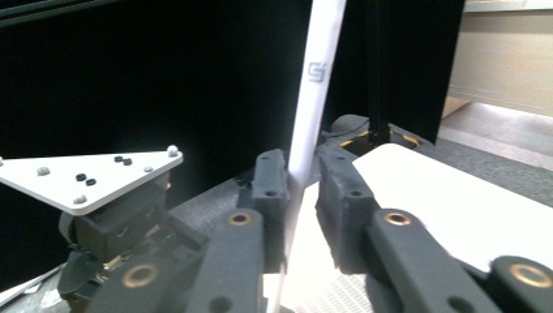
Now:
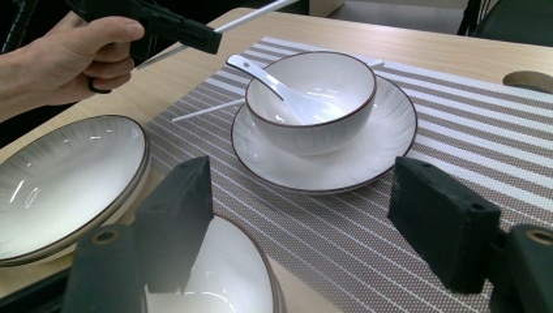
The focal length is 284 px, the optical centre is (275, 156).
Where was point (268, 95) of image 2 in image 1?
out of view
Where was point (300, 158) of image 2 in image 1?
out of view
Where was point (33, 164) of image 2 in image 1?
out of view
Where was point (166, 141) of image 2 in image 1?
out of view
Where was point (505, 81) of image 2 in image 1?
out of view
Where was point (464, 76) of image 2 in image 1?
out of view
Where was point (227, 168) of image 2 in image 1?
out of view
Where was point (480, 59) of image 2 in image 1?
out of view
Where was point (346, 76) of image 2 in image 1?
out of view
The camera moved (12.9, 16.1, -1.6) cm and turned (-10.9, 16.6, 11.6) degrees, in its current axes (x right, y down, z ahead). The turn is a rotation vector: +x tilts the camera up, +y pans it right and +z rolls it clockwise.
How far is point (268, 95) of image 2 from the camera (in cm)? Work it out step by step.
In image 1: out of view, so can't triangulate
Depth ≈ 27.7 cm
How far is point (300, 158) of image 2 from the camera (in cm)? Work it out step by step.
In image 1: out of view, so can't triangulate
Depth ≈ 28.2 cm
